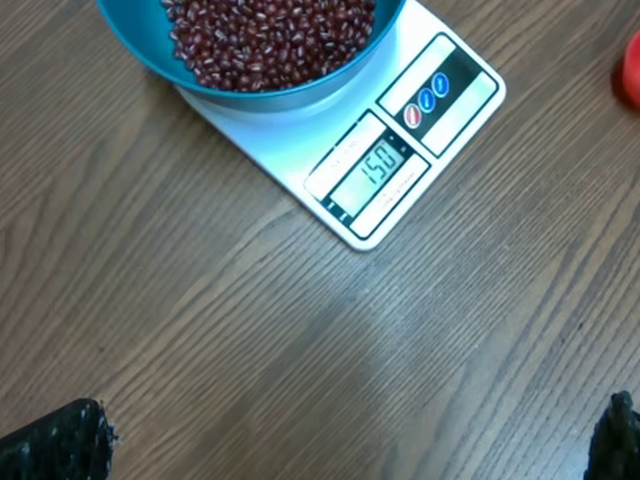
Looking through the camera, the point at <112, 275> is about 13.6 inches away.
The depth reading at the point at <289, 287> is 13.3 inches.
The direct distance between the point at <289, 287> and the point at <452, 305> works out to 4.3 inches.
